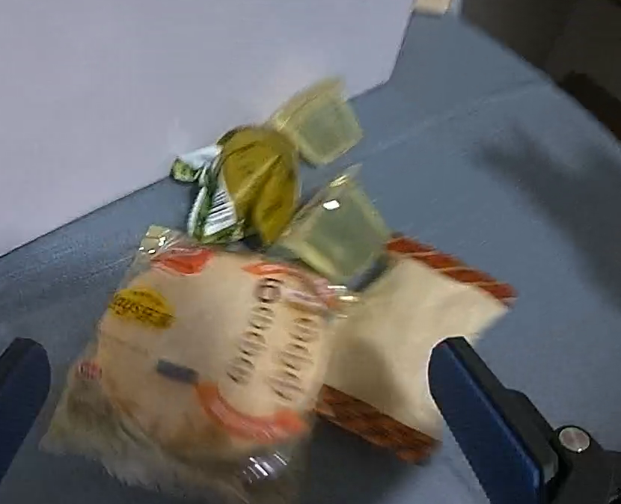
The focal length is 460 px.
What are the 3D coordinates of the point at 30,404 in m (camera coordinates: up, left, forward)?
(-0.037, 0.063, 0.088)

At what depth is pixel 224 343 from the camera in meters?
0.134

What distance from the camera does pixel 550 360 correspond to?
186 mm

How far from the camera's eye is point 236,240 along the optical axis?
0.568ft

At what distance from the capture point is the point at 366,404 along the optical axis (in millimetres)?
146

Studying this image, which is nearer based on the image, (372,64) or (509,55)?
(372,64)

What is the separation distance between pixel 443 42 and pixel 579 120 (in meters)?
0.137

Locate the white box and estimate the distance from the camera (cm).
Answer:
(117, 41), 12.8 cm

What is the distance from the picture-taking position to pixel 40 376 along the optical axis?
0.310ft

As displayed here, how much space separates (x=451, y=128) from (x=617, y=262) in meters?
0.137

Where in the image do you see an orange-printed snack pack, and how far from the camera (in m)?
(206, 363), 0.129 m

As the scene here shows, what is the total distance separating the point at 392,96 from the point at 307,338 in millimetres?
194

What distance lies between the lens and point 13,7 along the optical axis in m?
0.093

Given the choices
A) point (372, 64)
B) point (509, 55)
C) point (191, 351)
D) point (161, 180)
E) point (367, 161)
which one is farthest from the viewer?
point (509, 55)

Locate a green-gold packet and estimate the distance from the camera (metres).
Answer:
(251, 183), 0.165 metres

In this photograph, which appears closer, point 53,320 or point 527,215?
point 53,320

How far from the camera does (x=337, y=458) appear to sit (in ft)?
0.474

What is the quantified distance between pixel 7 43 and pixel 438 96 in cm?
26.4

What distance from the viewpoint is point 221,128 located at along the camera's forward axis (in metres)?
0.201

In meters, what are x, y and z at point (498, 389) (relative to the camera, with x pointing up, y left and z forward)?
(-0.030, -0.042, 0.092)
